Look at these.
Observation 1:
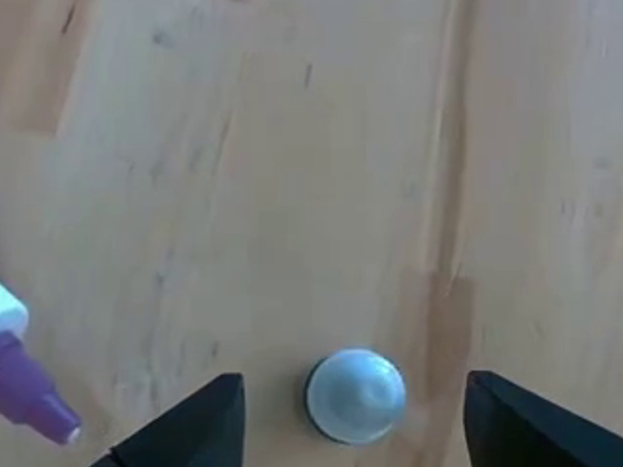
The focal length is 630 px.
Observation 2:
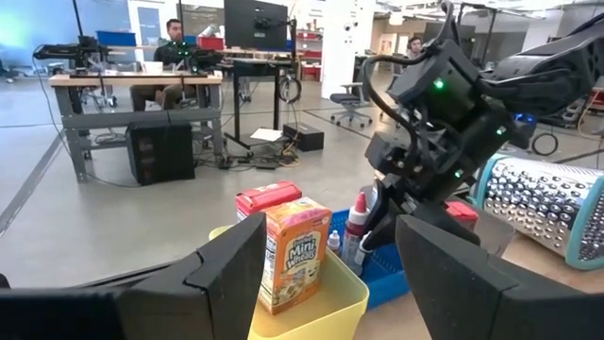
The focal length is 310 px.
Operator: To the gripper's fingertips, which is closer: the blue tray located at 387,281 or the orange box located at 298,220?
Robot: orange box
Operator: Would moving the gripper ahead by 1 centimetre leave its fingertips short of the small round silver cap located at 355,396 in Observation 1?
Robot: yes
